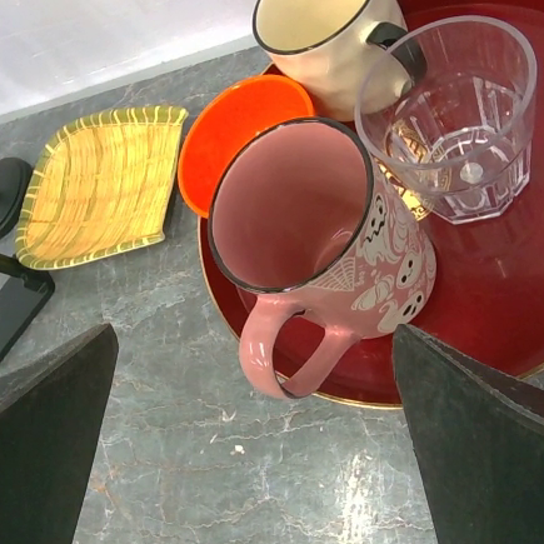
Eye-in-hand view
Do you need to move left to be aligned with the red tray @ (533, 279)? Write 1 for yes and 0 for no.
0
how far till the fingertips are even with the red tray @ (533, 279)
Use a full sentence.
To be level with the red tray @ (533, 279), the gripper must still advance 87 millimeters.
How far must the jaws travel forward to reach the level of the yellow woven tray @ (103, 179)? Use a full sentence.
Along the tool axis, the yellow woven tray @ (103, 179) sits beyond the tool tip by 318 millimeters.
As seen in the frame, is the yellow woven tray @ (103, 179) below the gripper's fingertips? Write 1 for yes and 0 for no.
0.
